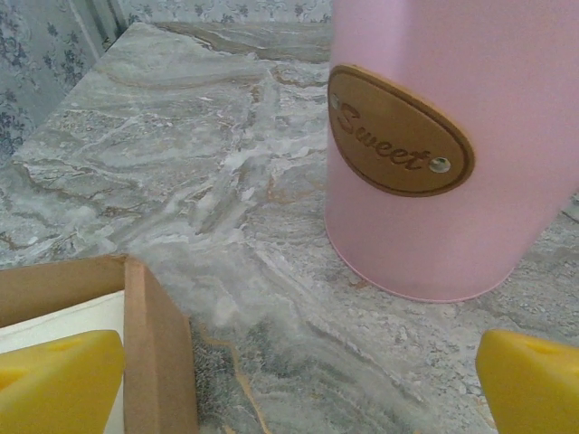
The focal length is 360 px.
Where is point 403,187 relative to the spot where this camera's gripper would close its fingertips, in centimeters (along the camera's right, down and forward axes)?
(3.6, -4.5, 2.7)

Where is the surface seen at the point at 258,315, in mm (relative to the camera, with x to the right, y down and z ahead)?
(-17, 46, 167)

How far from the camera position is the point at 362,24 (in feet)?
0.31

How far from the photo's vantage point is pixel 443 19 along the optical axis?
7.7cm

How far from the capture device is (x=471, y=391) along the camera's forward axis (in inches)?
5.59

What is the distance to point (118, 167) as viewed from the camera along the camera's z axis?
0.24 metres

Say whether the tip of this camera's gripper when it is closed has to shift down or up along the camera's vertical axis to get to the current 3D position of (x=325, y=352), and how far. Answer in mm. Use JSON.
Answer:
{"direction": "down", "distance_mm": 24}

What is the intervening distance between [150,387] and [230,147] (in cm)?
17.3

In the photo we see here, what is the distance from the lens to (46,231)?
0.675 feet

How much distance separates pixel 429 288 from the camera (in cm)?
16.0

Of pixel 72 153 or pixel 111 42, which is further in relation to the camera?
pixel 111 42

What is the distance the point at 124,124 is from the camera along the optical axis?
10.57 inches

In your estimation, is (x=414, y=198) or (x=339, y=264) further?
(x=339, y=264)

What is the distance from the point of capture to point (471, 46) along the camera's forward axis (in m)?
0.08

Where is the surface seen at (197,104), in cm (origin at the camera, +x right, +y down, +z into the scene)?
(-7.6, -8.9, 28.0)

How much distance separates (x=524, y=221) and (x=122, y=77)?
1.070 ft

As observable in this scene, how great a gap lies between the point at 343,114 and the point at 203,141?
15.3 centimetres

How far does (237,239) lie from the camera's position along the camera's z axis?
0.641ft

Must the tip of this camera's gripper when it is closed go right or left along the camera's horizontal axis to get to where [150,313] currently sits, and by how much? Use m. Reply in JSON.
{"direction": "left", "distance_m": 0.049}

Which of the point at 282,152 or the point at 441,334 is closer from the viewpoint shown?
the point at 441,334

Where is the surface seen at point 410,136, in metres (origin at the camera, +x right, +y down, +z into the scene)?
(0.034, -0.024, 0.104)

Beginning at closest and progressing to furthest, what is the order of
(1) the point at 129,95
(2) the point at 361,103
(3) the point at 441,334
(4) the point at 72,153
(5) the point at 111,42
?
(2) the point at 361,103, (3) the point at 441,334, (4) the point at 72,153, (1) the point at 129,95, (5) the point at 111,42

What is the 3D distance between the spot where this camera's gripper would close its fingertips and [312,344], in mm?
68

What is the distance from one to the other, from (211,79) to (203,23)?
117 millimetres

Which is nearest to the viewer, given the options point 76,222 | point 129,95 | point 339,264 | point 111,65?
point 339,264

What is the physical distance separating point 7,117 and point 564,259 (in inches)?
16.96

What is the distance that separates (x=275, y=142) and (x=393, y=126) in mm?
149
